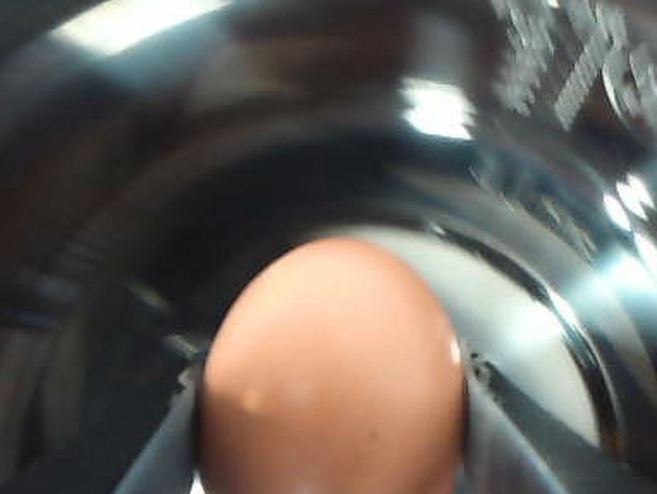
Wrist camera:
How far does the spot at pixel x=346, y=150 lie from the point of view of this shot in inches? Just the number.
8.6

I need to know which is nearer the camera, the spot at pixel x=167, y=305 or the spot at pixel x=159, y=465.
spot at pixel x=159, y=465

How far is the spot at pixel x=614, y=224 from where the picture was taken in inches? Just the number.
7.6

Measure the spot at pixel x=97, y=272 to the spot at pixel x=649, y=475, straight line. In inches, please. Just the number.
6.1

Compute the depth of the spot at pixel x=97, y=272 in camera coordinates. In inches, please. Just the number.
8.4

